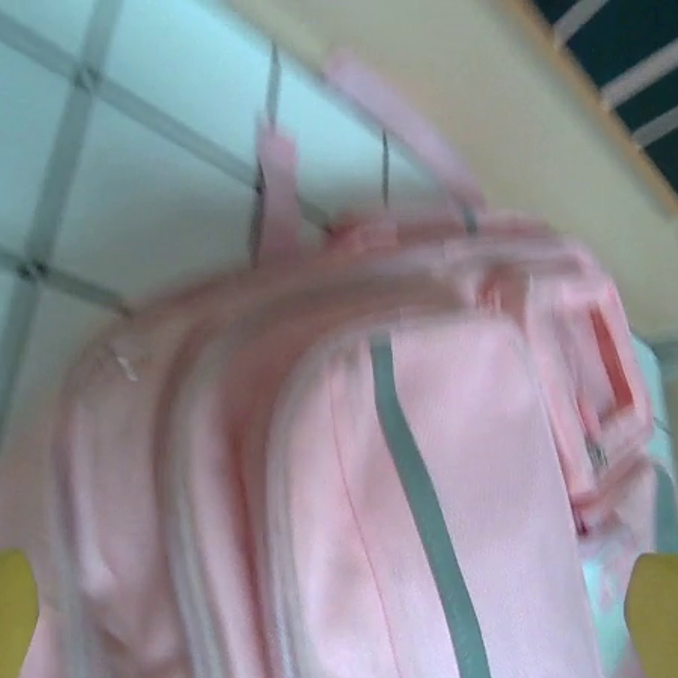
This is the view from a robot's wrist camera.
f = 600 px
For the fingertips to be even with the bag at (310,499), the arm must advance three inches.
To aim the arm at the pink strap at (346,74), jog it one inch to the right and three inches up.
